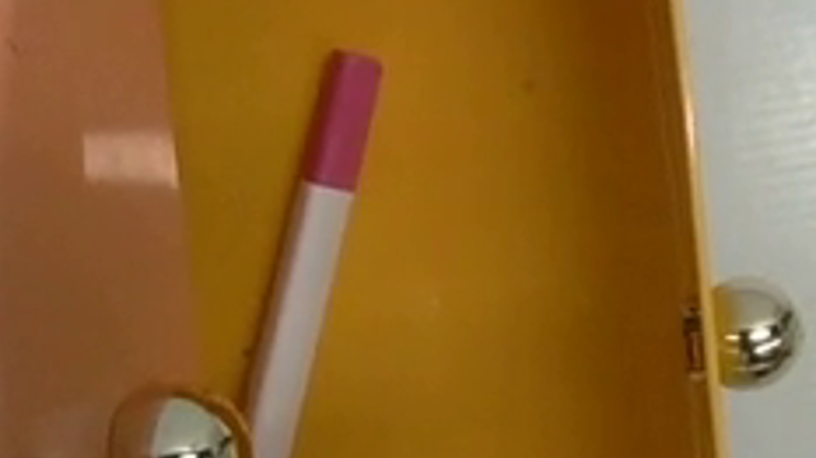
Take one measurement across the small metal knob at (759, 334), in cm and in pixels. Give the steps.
Physical span ≈ 2.1 cm
Opposite edges: (759, 281), (759, 386)
Apparent span = 386 − 281 = 105 px
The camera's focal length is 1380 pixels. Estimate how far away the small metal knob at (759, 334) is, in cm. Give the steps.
Depth = focal length × physical span / apparent span = 1380 × 2.1 / 105 = 27.6 cm
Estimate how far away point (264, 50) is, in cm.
30.7
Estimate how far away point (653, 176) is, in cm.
30.3
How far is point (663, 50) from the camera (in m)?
0.26
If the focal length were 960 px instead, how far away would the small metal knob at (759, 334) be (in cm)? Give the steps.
Depth = focal length × physical span / apparent span = 960 × 2.1 / 105 = 19.2 cm
